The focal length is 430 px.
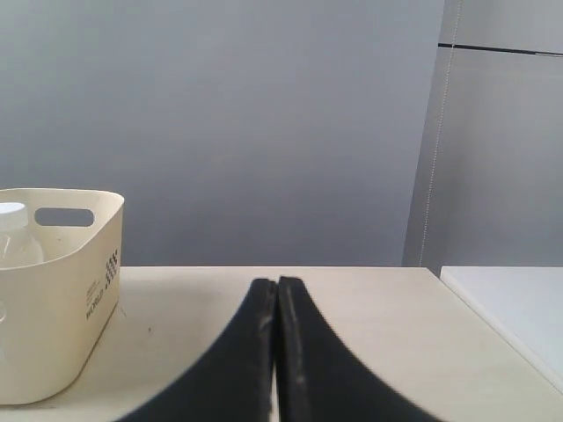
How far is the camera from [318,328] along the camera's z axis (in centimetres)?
8.9

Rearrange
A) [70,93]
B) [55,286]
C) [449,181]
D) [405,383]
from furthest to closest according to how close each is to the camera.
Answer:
[449,181], [70,93], [405,383], [55,286]

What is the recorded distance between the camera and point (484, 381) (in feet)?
1.544

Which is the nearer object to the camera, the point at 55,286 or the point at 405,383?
the point at 55,286

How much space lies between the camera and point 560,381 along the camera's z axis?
0.466 meters

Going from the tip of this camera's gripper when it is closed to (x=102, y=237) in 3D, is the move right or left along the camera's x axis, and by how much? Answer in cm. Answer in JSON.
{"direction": "left", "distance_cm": 18.7}

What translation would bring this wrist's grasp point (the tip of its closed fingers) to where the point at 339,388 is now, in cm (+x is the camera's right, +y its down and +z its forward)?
(1.0, -0.1, -5.2)

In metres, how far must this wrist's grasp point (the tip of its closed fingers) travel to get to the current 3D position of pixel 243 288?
0.534

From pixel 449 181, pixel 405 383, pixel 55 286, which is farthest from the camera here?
pixel 449 181

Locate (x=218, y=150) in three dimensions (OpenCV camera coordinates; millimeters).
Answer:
(-131, -88, 918)

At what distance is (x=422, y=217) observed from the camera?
105.2 cm

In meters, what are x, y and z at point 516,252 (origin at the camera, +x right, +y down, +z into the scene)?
(0.601, 0.154, 1.113)

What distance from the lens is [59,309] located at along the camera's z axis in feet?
1.279

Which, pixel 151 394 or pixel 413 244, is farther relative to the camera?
pixel 413 244

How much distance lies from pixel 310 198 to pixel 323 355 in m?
0.888

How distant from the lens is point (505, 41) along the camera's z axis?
3.084ft

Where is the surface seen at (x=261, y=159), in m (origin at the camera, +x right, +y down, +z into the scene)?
(-0.040, -0.070, 0.930)

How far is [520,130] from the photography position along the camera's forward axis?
3.305 feet

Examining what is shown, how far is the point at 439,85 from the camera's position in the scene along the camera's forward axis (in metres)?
0.958

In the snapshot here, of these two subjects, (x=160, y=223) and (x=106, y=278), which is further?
(x=160, y=223)

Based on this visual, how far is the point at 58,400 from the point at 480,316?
1.711 feet

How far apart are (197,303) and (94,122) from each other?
490 mm

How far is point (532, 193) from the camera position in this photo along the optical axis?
106.3 centimetres

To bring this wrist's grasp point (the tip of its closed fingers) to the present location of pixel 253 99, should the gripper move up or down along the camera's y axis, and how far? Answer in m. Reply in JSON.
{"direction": "up", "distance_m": 0.222}

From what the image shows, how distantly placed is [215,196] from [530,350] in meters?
0.639

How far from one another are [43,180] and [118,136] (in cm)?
18.7

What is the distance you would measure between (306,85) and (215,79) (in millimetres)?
184
